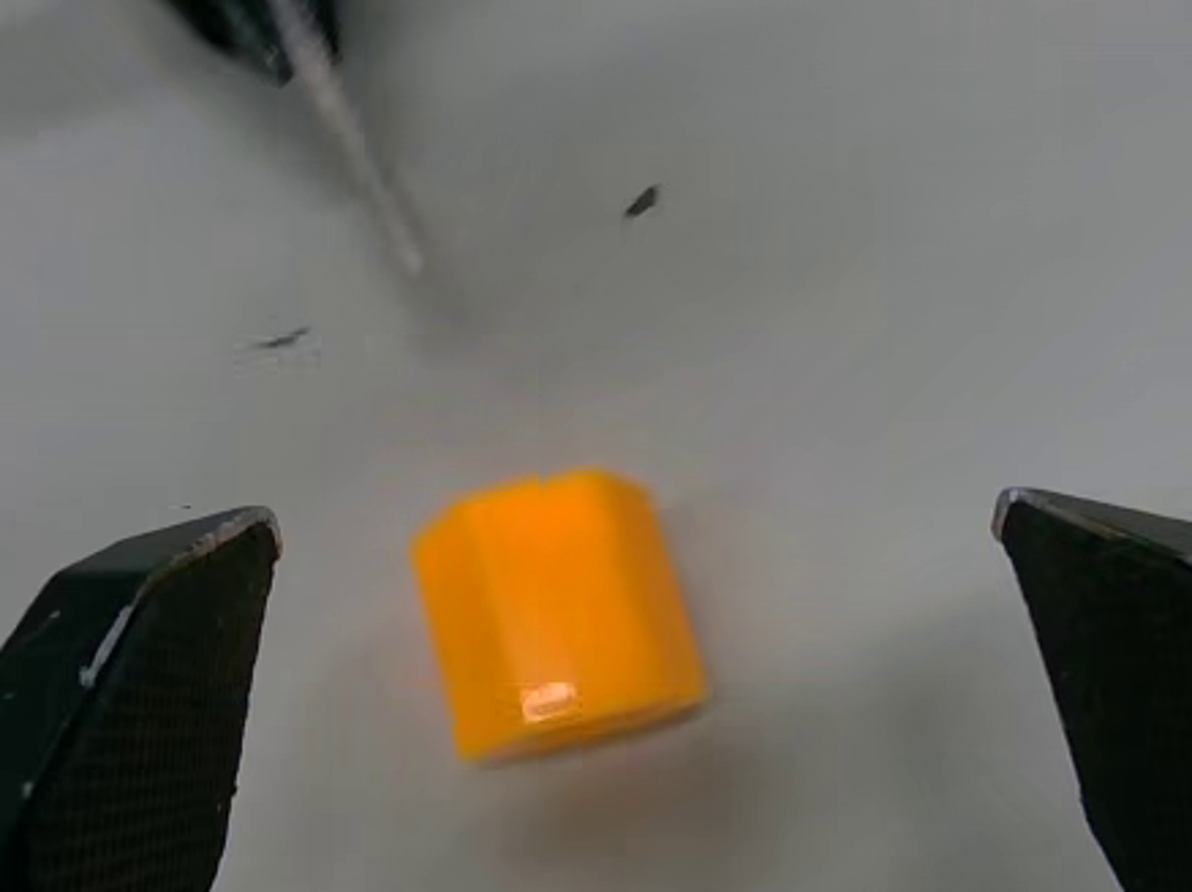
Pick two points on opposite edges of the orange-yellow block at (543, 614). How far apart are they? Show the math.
Physical size: about 3.1 cm
Edges: (434, 642), (679, 581)
Size in the image = sqrt((679 - 434)^2 + (642 - 581)^2) = 252 px
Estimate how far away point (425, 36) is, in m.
0.179
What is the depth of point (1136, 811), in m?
0.080
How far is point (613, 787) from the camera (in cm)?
13.1
